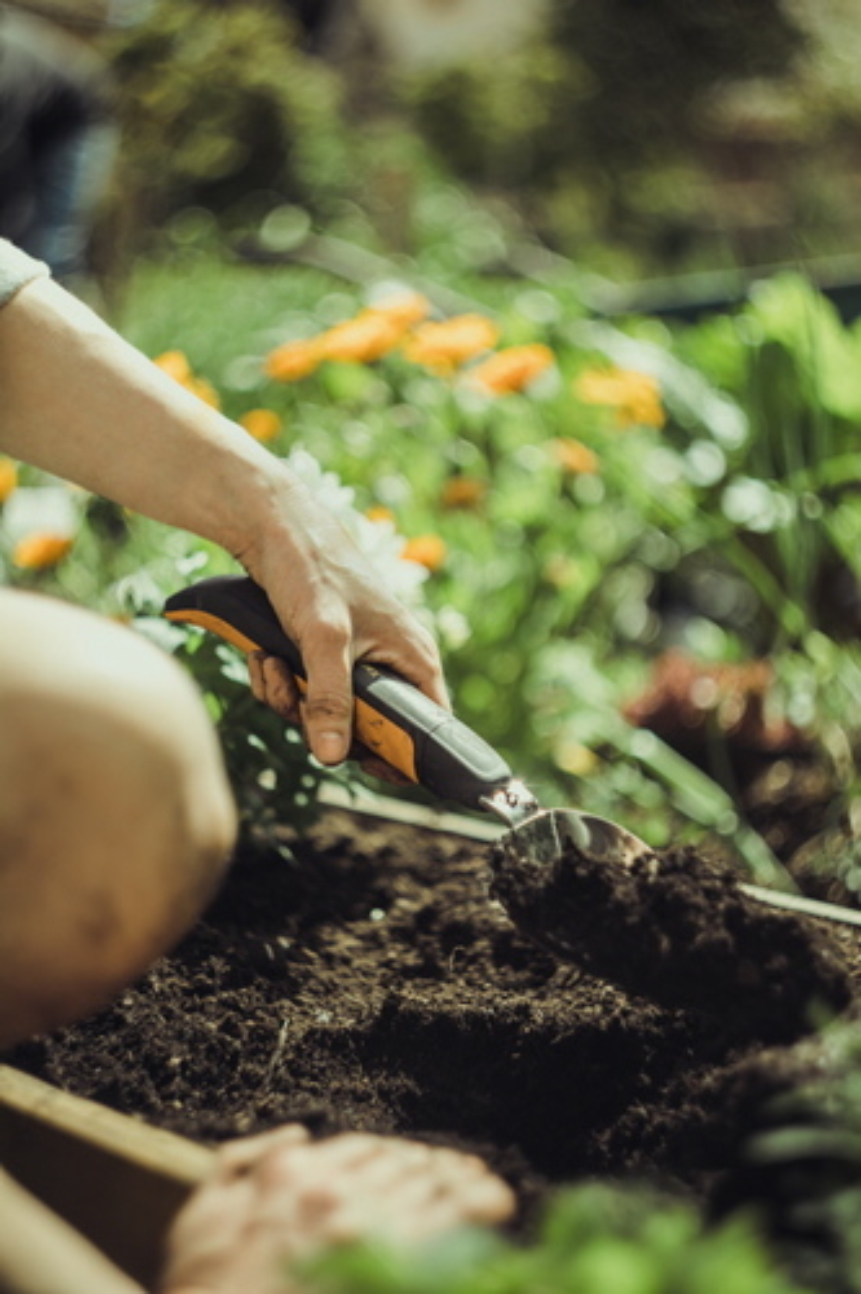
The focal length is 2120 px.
> Measure how far the trowel metal blade at (572, 834) and the garden trowel at (409, 731) are from each other. Answer in m. Digits only.
0.082
> What distance is the trowel metal blade from the camera at? Answer in m. Digits only.
0.894
> Depth reading at the garden trowel at (409, 731)? Answer in m. Digits only.
0.901
> Does the gap between the lens and the surface at (368, 596) exceed 1.8 meters? Return a boolean.
False
> Of the two, the surface at (311, 997) and the surface at (683, 969), which is closest to the camera?
surface at (683, 969)
> What's the z-distance of the surface at (45, 1000) from the camera? Answer in m. Digits only.
0.718
